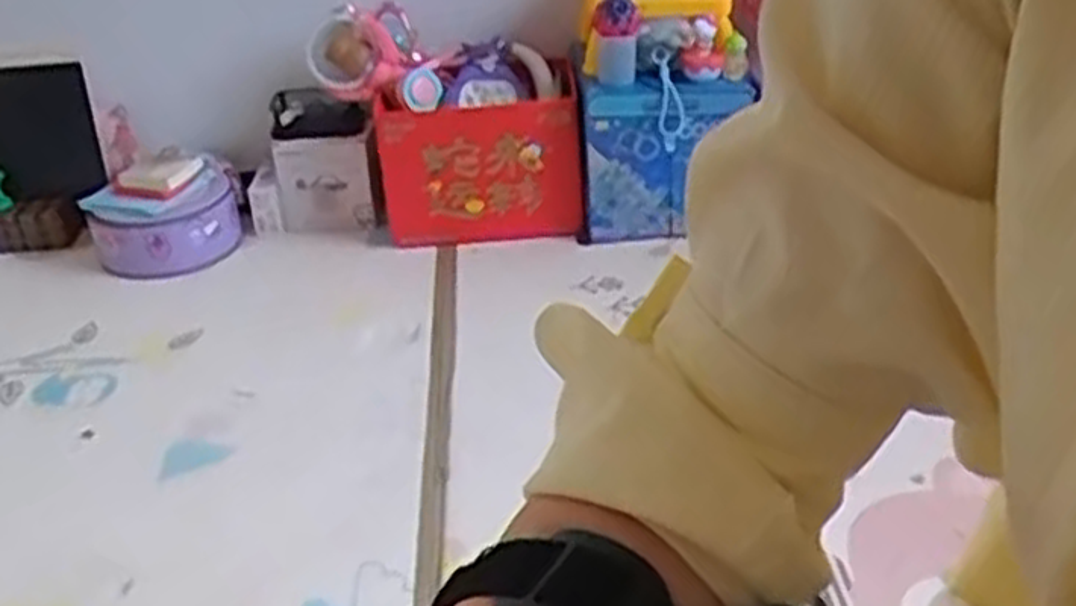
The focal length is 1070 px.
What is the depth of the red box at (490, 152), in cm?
142.5
